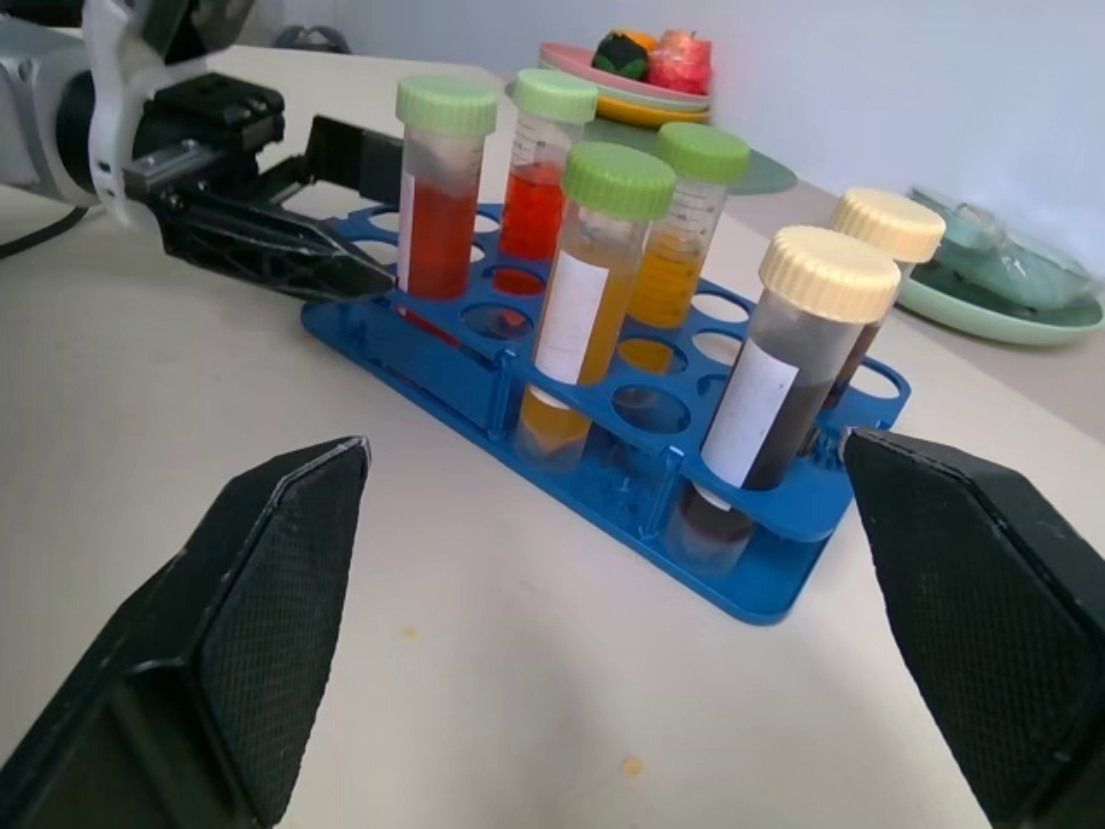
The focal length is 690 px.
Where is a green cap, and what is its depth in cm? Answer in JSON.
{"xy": [439, 104], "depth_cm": 22.9}
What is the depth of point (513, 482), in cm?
26.3
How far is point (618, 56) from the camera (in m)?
0.71
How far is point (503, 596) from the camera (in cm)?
22.0
